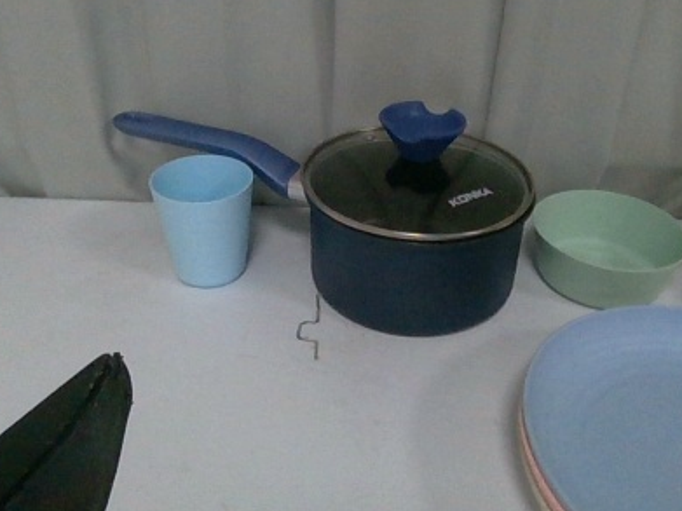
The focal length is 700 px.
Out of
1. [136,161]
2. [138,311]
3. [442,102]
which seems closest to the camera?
[138,311]

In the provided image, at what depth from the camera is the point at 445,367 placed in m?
0.479

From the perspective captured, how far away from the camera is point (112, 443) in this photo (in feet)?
0.315

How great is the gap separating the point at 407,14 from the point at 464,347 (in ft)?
0.822

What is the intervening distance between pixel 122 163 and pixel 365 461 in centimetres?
35.6

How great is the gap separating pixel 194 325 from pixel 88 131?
0.207 metres

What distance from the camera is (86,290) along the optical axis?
21.36 inches

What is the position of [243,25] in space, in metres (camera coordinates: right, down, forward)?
(-0.075, -0.177, 0.525)

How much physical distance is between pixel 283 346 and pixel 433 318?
0.107 meters

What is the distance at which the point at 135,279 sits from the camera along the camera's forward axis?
554 mm

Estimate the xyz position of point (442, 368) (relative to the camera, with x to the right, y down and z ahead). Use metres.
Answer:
(0.068, 0.076, 0.478)

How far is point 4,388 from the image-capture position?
458 millimetres

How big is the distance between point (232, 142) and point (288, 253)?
0.342ft

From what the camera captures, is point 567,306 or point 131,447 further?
point 567,306

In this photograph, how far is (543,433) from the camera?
15.83 inches

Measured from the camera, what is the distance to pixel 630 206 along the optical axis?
59.1cm

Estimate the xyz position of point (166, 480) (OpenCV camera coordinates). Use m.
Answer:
(-0.098, 0.126, 0.396)

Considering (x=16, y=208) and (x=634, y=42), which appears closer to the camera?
(x=634, y=42)

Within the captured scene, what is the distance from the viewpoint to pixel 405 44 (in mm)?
533

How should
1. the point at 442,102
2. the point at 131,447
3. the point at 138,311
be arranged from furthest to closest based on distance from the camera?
the point at 442,102 → the point at 138,311 → the point at 131,447

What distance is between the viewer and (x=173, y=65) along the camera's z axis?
0.544m

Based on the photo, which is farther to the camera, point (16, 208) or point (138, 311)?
point (16, 208)

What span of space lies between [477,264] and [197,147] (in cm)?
24.5
